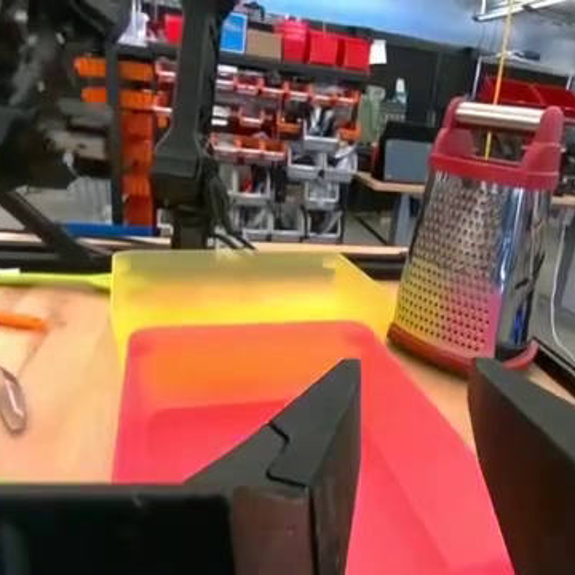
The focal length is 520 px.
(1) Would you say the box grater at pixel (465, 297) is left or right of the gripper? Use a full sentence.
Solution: To grasp the box grater at pixel (465, 297), the jaws have to slide right.
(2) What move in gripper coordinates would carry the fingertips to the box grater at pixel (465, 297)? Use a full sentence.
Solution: In the end effector's own frame, reaching the box grater at pixel (465, 297) takes a move of 0.087 metres to the right, 0.131 metres down and 0.375 metres forward.
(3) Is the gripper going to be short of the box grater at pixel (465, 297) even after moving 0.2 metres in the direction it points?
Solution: yes
